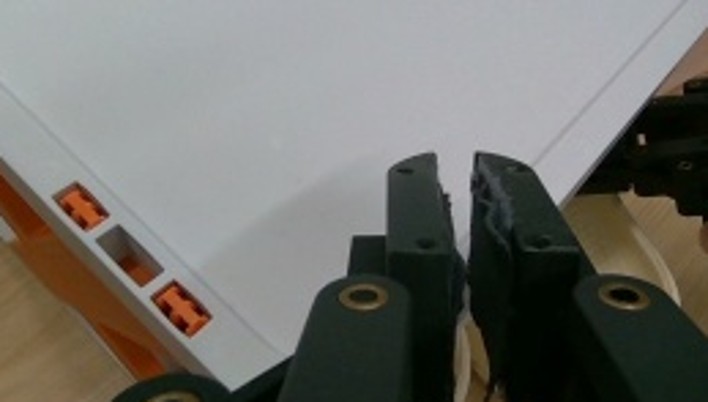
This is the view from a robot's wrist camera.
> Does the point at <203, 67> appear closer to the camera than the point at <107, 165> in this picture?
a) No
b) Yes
a
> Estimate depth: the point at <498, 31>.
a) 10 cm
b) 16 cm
b
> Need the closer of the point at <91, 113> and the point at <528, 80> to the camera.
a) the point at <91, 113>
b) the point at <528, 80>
a
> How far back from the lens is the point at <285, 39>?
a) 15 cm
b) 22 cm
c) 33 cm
a
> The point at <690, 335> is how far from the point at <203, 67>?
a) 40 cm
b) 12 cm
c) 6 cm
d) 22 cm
b
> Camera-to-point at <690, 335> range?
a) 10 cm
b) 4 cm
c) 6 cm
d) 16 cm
c
